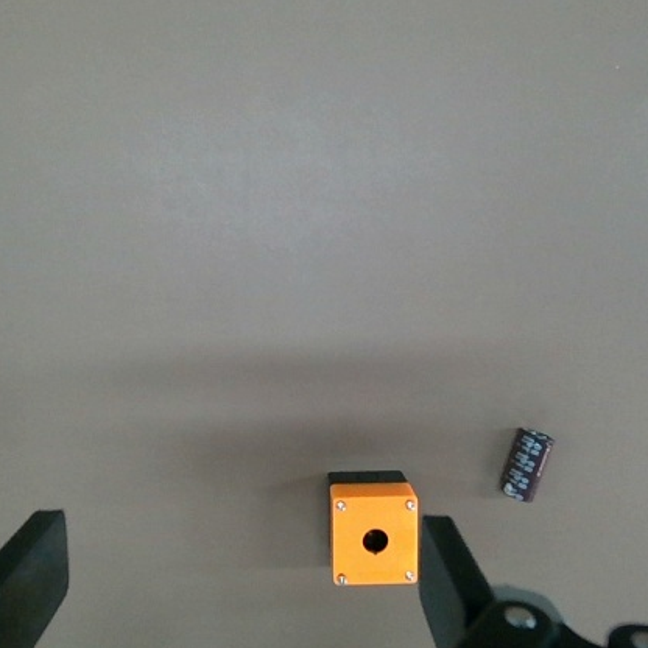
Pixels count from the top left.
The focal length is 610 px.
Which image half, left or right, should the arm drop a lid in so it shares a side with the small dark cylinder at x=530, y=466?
right
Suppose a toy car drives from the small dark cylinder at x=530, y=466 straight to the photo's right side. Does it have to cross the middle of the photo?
no
